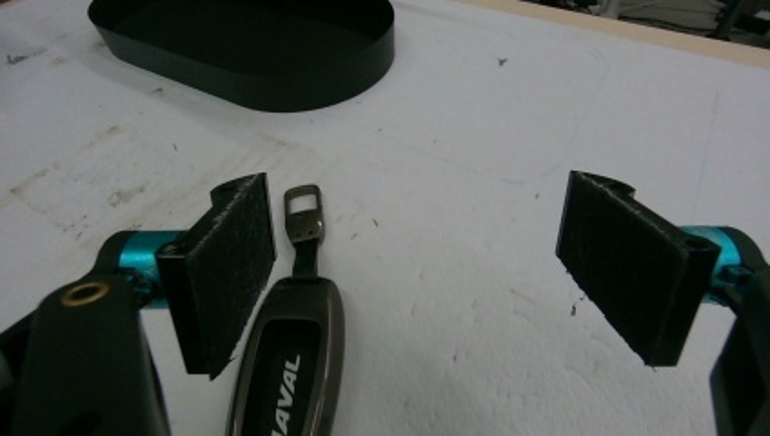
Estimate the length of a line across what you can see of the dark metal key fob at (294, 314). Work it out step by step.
Actual size ≈ 3.5 cm
Endpoints: (262, 308), (342, 324)
Size in the image = √((342 - 262)² + (324 - 308)²) = 82 px
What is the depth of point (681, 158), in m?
0.234
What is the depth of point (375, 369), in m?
0.165
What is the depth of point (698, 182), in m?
0.222
